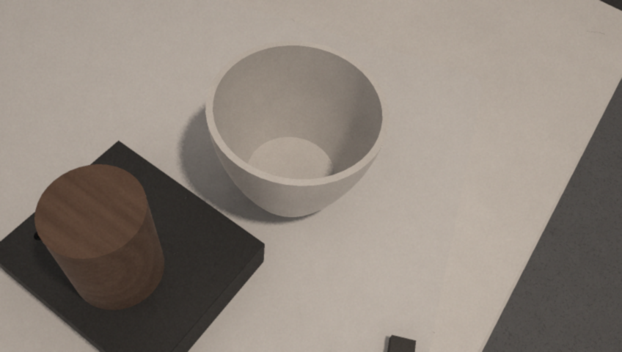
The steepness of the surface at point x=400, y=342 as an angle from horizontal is 0 degrees.
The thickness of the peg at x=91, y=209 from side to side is 1.6 inches.
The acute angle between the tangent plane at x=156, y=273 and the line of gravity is 0 degrees.
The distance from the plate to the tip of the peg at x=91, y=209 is 2.1 inches.
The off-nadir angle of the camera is 33 degrees.
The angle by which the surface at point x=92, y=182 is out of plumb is 90 degrees.
